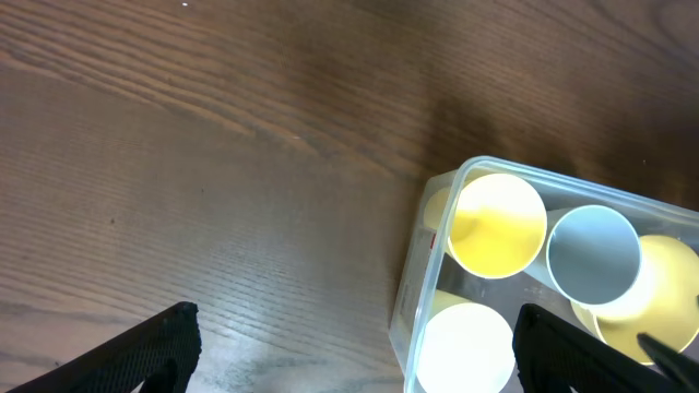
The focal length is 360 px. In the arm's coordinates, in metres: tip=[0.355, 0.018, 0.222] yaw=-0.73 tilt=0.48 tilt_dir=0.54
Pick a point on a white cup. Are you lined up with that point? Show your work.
White cup: at (588, 261)
Going straight down, the gripper lands at: (311, 234)
Offset right in the image ≈ 0.229 m
Offset up in the image ≈ -0.017 m
Image right, in the arm's axes = (cos(yaw), sin(yaw)) = (cos(-0.73), sin(-0.73)) = (0.745, -0.667)
Image up, in the arm's axes = (-sin(yaw), cos(yaw)) = (0.667, 0.745)
Move = offset right × image right + offset up × image up = 0.229 × (0.745, -0.667) + (-0.017) × (0.667, 0.745) = (0.159, -0.165) m
Goal = tip + move = (0.355, 0.018) + (0.159, -0.165) = (0.514, -0.147) m
Distance to move = √(0.159² + (-0.165)²) = 0.229 m
Lined up (within 0.02 m)? 0.229 ≥ 0.02, so no
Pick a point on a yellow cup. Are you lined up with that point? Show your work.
Yellow cup: at (498, 228)
Going straight down, the gripper lands at: (311, 234)
Offset right in the image ≈ 0.158 m
Offset up in the image ≈ 0.010 m
Image right, in the arm's axes = (cos(yaw), sin(yaw)) = (cos(-0.73), sin(-0.73)) = (0.745, -0.667)
Image up, in the arm's axes = (-sin(yaw), cos(yaw)) = (0.667, 0.745)
Move = offset right × image right + offset up × image up = 0.158 × (0.745, -0.667) + 0.010 × (0.667, 0.745) = (0.124, -0.098) m
Goal = tip + move = (0.355, 0.018) + (0.124, -0.098) = (0.479, -0.080) m
Distance to move = √(0.124² + (-0.098)²) = 0.158 m
Lined up (within 0.02 m)? 0.158 ≥ 0.02, so no
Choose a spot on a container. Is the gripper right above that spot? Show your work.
Container: at (433, 272)
Going straight down, the gripper lands at: (311, 234)
Offset right in the image ≈ 0.078 m
Offset up in the image ≈ -0.016 m
Image right, in the arm's axes = (cos(yaw), sin(yaw)) = (cos(-0.73), sin(-0.73)) = (0.745, -0.667)
Image up, in the arm's axes = (-sin(yaw), cos(yaw)) = (0.667, 0.745)
Move = offset right × image right + offset up × image up = 0.078 × (0.745, -0.667) + (-0.016) × (0.667, 0.745) = (0.047, -0.064) m
Goal = tip + move = (0.355, 0.018) + (0.047, -0.064) = (0.402, -0.046) m
Distance to move = √(0.047² + (-0.064)²) = 0.079 m
Lined up (within 0.02 m)? 0.079 ≥ 0.02, so no
